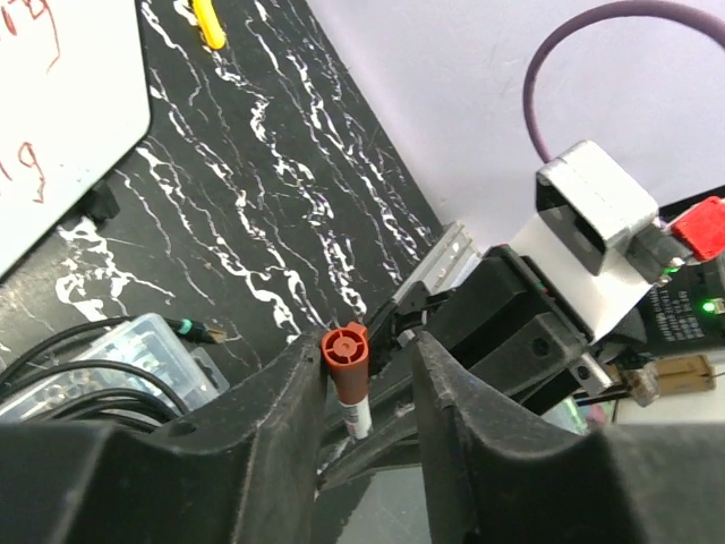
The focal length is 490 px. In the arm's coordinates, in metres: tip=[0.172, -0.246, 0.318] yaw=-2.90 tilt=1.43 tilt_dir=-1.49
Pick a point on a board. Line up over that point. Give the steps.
Board: pixel (7, 126)
Spot straight below the gripper: (48, 441)
Error right in the image ≈ -0.095 m
Error up in the image ≈ 0.155 m
Image right, in the arm's axes = (cos(yaw), sin(yaw)) = (cos(-2.90), sin(-2.90)) = (-0.971, -0.239)
Image up, in the arm's axes = (-sin(yaw), cos(yaw)) = (0.239, -0.971)
Move = error right * image right + error up * image up = -0.095 * (-0.971, -0.239) + 0.155 * (0.239, -0.971) = (0.129, -0.128) m
Goal = tip + move = (0.172, -0.246) + (0.129, -0.128) = (0.301, -0.374) m
Distance to move = sqrt(0.129^2 + (-0.128)^2) = 0.182 m
Already lined up (within 0.02 m)? 0.182 >= 0.02, so no
